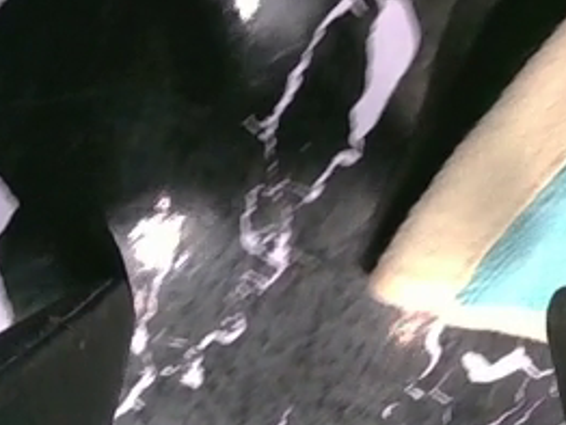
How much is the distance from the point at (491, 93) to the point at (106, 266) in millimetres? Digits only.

76

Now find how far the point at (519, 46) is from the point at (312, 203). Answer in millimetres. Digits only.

47

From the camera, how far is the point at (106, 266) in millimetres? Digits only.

152

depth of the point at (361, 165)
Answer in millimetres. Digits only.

152

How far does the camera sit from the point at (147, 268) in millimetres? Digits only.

154

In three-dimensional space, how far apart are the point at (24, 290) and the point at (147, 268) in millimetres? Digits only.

21

